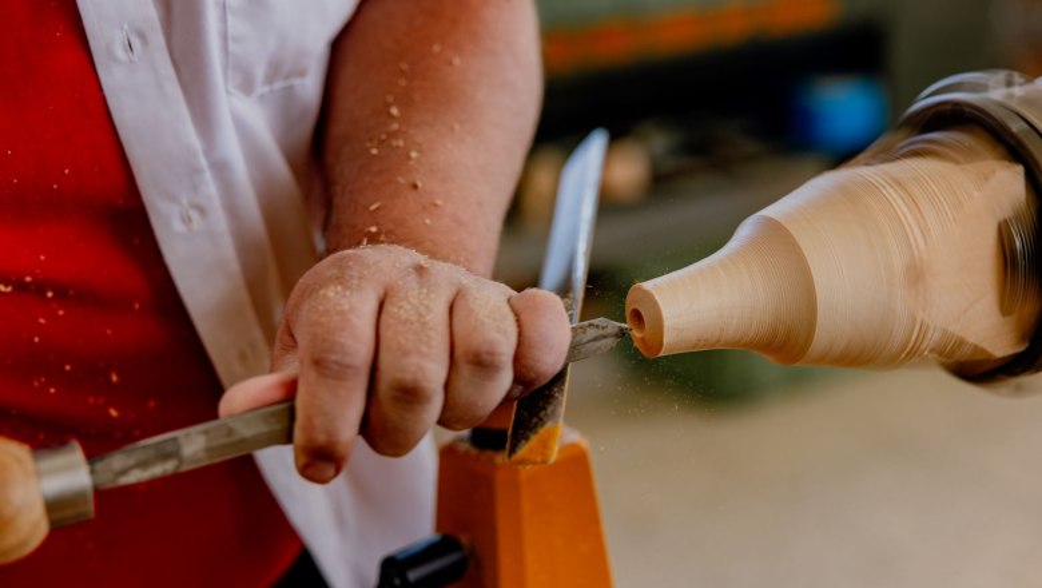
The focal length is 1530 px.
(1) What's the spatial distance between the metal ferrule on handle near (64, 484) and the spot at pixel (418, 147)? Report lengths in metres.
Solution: 0.327 m
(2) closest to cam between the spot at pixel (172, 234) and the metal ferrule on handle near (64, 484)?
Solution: the metal ferrule on handle near (64, 484)
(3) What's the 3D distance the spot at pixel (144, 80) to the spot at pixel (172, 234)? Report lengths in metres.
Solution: 0.085 m
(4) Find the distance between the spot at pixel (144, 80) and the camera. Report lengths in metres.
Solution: 0.780 m
